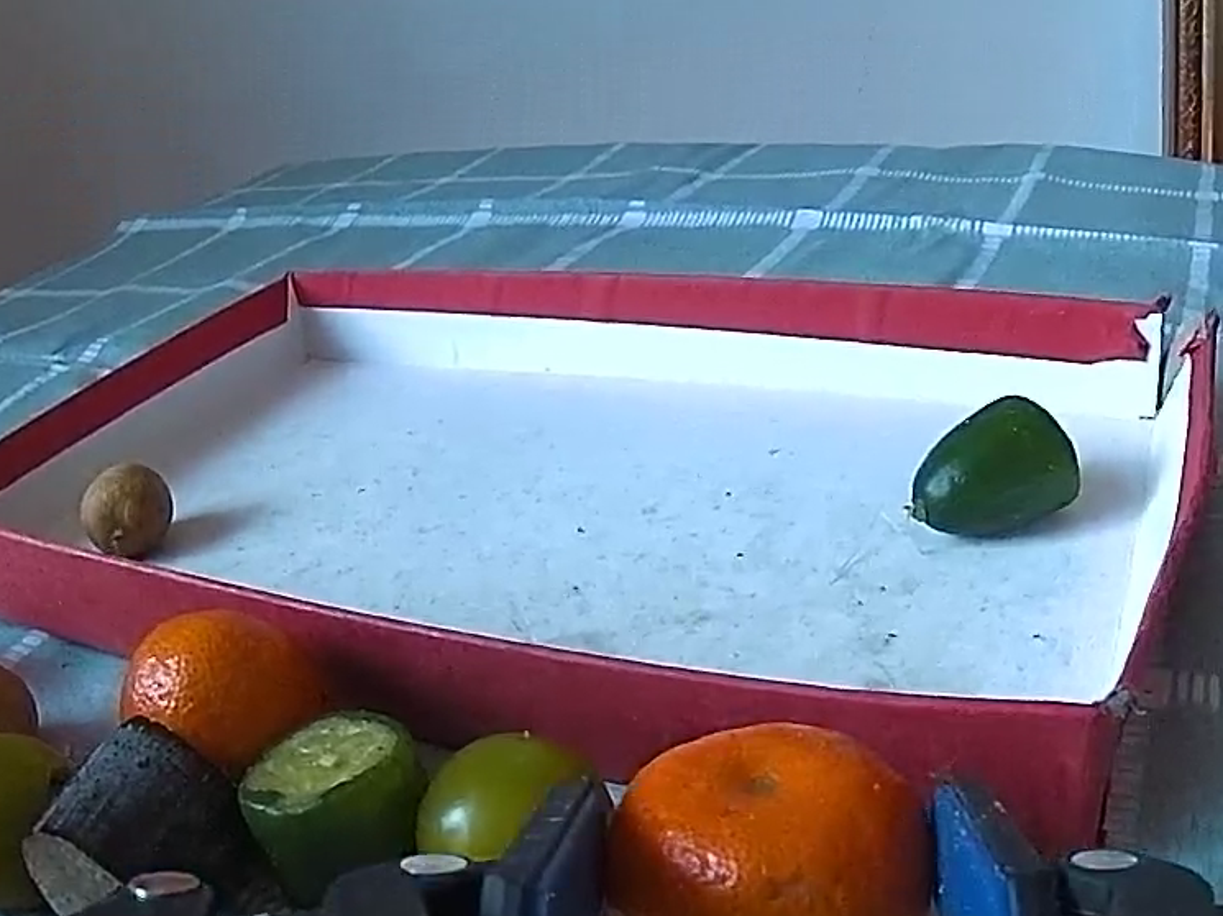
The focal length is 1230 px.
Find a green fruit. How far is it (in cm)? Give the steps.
Pixel: (1003, 465)
Endpoints: (911, 513), (1068, 435)
Size in the image = √((1068 - 911)² + (513 - 435)²) = 175 px
Physical size ≈ 4.2 cm
Distance = focal length × physical size / size in the image = 1230 × 4.2 / 175 = 29.5 cm
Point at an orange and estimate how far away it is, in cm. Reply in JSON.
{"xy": [765, 857], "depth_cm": 12.1}
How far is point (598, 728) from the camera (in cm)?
21.5
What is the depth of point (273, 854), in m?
0.187
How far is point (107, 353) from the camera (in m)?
0.486
